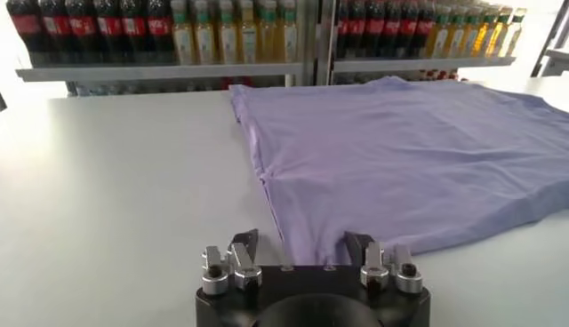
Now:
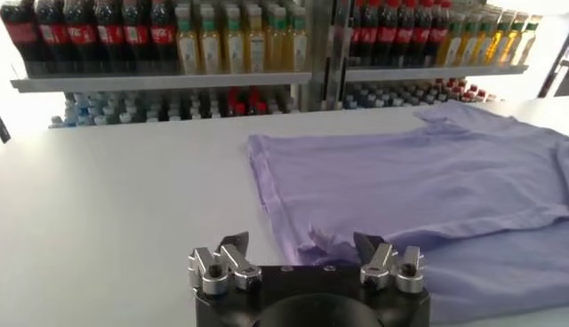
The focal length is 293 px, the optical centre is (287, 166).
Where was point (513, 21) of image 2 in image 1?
[498, 14]
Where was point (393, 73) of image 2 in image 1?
[382, 64]
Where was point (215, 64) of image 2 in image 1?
[209, 55]
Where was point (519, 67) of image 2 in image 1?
[507, 59]
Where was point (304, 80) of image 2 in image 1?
[296, 71]
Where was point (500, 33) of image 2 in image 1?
[486, 25]
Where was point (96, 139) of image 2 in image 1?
[91, 106]
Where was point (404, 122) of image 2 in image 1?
[380, 96]
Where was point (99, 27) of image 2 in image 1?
[98, 18]
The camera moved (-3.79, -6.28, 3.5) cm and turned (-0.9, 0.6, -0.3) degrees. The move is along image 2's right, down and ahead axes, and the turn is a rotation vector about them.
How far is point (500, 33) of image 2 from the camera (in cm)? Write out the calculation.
Match in image 1: (486, 25)
Lens distortion: small
Corrected for the turn = (486, 25) rotated by (0.9, -0.6, 0.3) degrees = (484, 21)
Disparity in x = 484 - 500 = -16 px
Pixels from centre = 484 - 287 = 197 px
Depth = (focal length * move right - pixels from centre * move ahead) / disparity = (293 * (-3.79) - 197 * 3.5) / (-16) = (-1110.47 - 689.5) / (-16) = -1799.97 / (-16) = 112.5 cm
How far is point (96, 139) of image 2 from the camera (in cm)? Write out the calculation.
Match in image 1: (91, 106)
Lens distortion: small
Corrected for the turn = (91, 106) rotated by (0.9, -0.6, 0.3) degrees = (86, 100)
Disparity in y = 100 - 139 = -39 px
Pixels from centre = 100 - 166 = -66 px
Depth = (focal length * move down - pixels from centre * move ahead) / disparity = (293 * (-6.28) - (-66) * 3.5) / (-39) = (-1840.04 - (-231)) / (-39) = -1609.04 / (-39) = 41.3 cm
